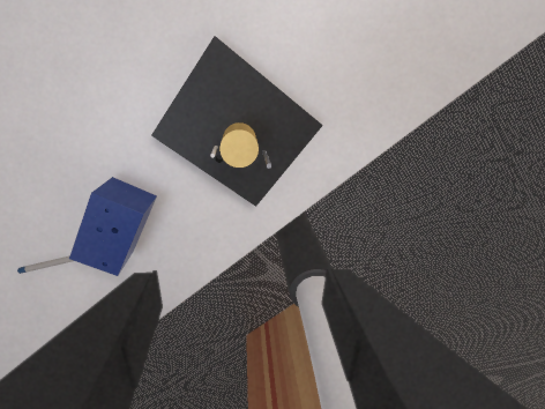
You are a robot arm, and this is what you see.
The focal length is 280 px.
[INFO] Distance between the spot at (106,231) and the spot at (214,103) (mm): 226
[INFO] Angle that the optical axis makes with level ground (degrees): 65
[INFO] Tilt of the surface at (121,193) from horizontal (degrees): 90
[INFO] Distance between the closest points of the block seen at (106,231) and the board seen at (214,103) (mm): 82
